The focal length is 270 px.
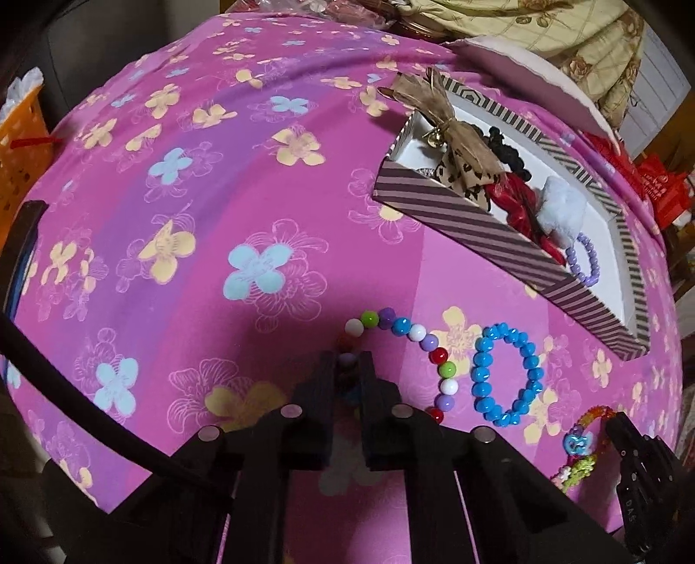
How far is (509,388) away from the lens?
0.139 metres

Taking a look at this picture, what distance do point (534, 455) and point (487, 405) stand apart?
69mm

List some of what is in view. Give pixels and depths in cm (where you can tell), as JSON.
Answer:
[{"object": "multicoloured bead bracelet", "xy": [416, 334]}, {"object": "pink flowered bedspread", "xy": [260, 182], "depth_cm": 16.3}, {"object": "orange basket", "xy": [17, 143]}, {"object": "blue bead bracelet", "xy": [479, 369]}]

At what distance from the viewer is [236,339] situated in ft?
0.414

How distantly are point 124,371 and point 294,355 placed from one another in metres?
0.102

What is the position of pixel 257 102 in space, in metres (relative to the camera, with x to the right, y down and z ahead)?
(-0.088, -0.184, 0.201)

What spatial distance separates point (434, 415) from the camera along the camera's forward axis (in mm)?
123

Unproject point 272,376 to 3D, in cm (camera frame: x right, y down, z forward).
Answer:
(-3.7, 4.2, 12.3)

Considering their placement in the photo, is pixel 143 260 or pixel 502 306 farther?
pixel 502 306

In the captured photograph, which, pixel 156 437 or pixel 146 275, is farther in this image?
pixel 146 275

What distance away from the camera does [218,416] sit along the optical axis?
0.110 metres

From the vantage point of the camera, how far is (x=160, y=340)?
11.7 centimetres

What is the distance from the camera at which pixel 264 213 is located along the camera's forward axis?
0.155m

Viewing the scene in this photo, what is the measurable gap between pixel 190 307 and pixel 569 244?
0.282 metres

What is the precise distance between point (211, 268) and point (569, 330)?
268 millimetres

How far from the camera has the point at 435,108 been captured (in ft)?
0.539

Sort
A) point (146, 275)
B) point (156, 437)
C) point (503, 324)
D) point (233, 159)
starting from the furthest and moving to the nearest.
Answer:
1. point (233, 159)
2. point (503, 324)
3. point (146, 275)
4. point (156, 437)

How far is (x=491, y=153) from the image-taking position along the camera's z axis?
0.505 feet
